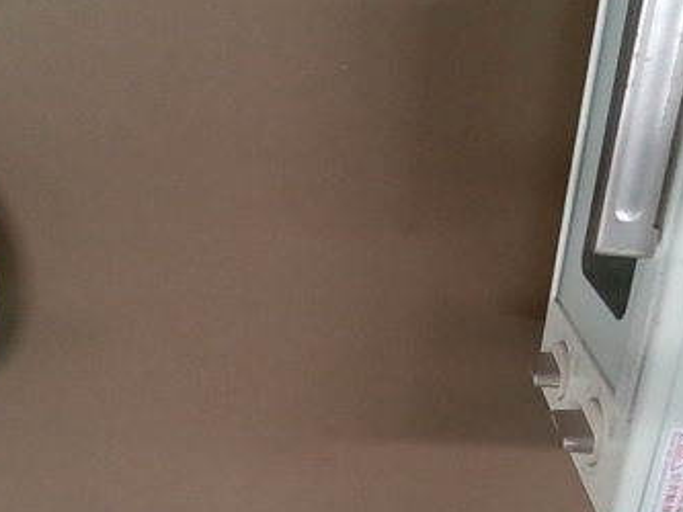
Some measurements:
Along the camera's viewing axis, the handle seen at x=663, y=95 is 33.0 centimeters out.
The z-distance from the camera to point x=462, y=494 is 61.8 centimeters.
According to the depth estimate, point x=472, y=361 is 58.0 centimeters from the camera.
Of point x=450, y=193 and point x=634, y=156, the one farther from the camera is point x=450, y=193.
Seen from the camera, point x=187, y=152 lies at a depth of 52.9 centimeters.
